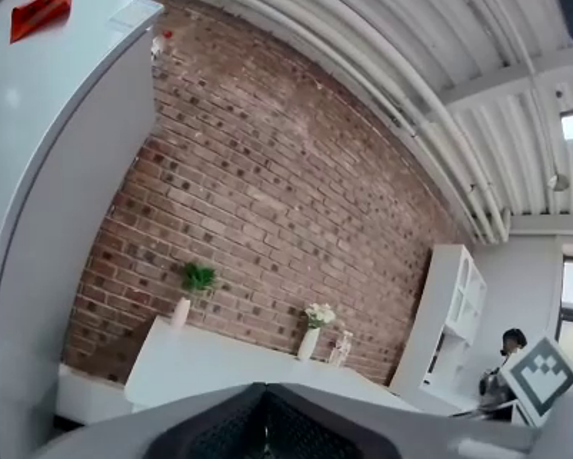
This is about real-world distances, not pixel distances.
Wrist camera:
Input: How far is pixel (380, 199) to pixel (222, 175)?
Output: 109.7 centimetres.
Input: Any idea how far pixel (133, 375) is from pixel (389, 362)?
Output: 183.6 centimetres.
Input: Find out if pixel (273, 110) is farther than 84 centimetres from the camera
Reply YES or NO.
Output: YES.
